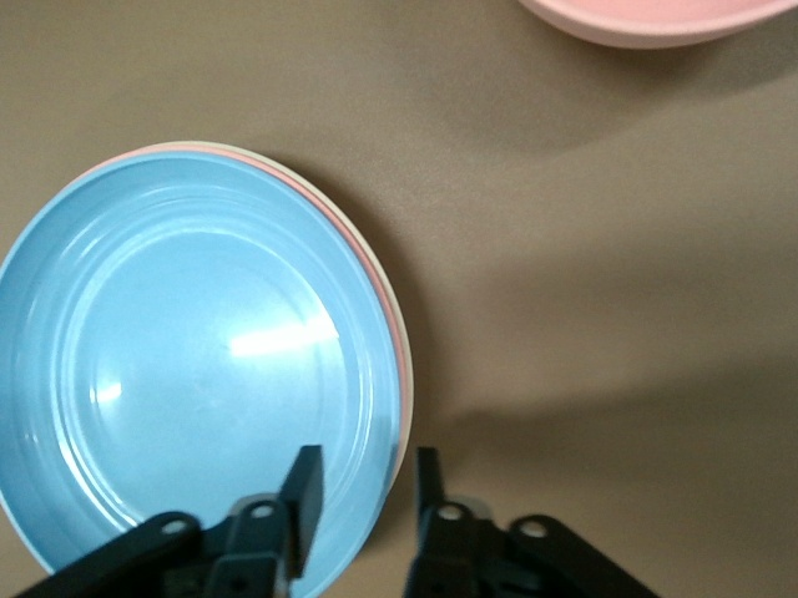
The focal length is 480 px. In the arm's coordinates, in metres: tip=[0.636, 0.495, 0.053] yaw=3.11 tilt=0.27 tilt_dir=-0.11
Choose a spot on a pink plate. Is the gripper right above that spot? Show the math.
Pink plate: at (403, 374)
Where the gripper would land: (390, 449)
Offset right in the picture ≈ 0.004 m
Offset up in the picture ≈ 0.029 m
Picture right, in the arm's axes = (cos(yaw), sin(yaw)) = (cos(3.11), sin(3.11)) = (-1.000, 0.032)
Picture up, in the arm's axes = (-sin(yaw), cos(yaw)) = (-0.032, -1.000)
Move = offset right × picture right + offset up × picture up = 0.004 × (-1.000, 0.032) + 0.029 × (-0.032, -1.000) = (-0.005, -0.029) m
New position = tip + move = (0.636, 0.495) + (-0.005, -0.029) = (0.631, 0.466) m
Length of the move = √((-0.005)² + (-0.029)²) = 0.029 m
Lined up (within 0.02 m)? 0.029 ≥ 0.02, so no
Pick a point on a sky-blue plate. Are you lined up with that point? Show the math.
Sky-blue plate: at (187, 361)
Where the gripper would land: (390, 449)
Offset right in the picture ≈ -0.108 m
Offset up in the picture ≈ 0.025 m
Picture right, in the arm's axes = (cos(yaw), sin(yaw)) = (cos(3.11), sin(3.11)) = (-1.000, 0.032)
Picture up, in the arm's axes = (-sin(yaw), cos(yaw)) = (-0.032, -1.000)
Move = offset right × picture right + offset up × picture up = -0.108 × (-1.000, 0.032) + 0.025 × (-0.032, -1.000) = (0.107, -0.028) m
New position = tip + move = (0.636, 0.495) + (0.107, -0.028) = (0.743, 0.467) m
Length of the move = √(0.107² + (-0.028)²) = 0.111 m
Lined up (within 0.02 m)? 0.111 ≥ 0.02, so no
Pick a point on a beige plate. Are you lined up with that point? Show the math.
Beige plate: at (390, 298)
Where the gripper would land: (390, 449)
Offset right in the picture ≈ -0.001 m
Offset up in the picture ≈ 0.058 m
Picture right, in the arm's axes = (cos(yaw), sin(yaw)) = (cos(3.11), sin(3.11)) = (-1.000, 0.032)
Picture up, in the arm's axes = (-sin(yaw), cos(yaw)) = (-0.032, -1.000)
Move = offset right × picture right + offset up × picture up = -0.001 × (-1.000, 0.032) + 0.058 × (-0.032, -1.000) = (-0.001, -0.058) m
New position = tip + move = (0.636, 0.495) + (-0.001, -0.058) = (0.635, 0.437) m
Length of the move = √((-0.001)² + (-0.058)²) = 0.058 m
Lined up (within 0.02 m)? 0.058 ≥ 0.02, so no
